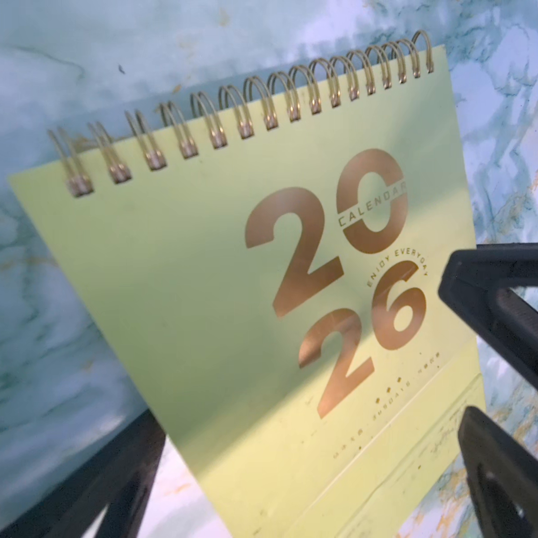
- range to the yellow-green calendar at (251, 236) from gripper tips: 5.8 centimeters.
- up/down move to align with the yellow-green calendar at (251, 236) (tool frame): Up by 5.0 centimeters.
